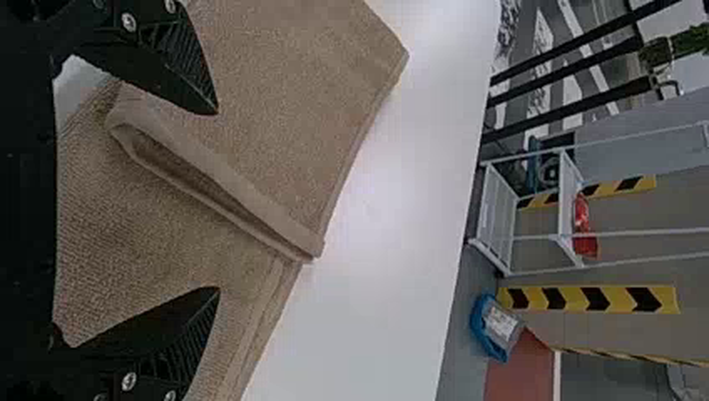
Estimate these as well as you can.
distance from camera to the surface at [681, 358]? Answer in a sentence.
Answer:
Its depth is about 1.93 metres.
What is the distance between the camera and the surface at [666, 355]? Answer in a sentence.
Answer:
The camera is 1.96 metres from the surface at [666, 355].
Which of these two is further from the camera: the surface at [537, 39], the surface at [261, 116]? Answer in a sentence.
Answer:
That's the surface at [537, 39].
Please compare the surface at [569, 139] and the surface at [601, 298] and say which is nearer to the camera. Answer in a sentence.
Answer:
The surface at [601, 298] is the nearer one.
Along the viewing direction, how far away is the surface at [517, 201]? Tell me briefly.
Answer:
About 2.33 metres from the camera.
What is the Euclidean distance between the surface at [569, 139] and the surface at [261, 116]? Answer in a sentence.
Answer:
My estimate is 2.59 metres.
